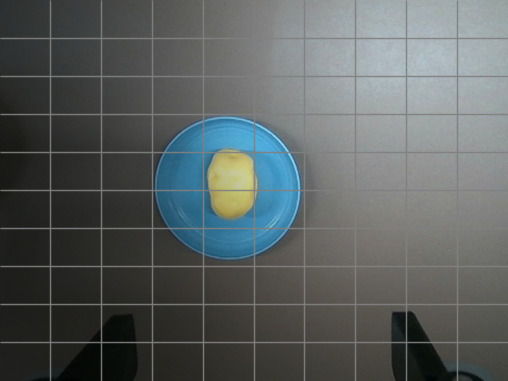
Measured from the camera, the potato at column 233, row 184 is 55.4 centimeters away.
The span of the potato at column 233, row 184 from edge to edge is 6.3 centimeters.
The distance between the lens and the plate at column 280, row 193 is 60.1 centimeters.
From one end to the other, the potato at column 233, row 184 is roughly 9.2 centimeters.
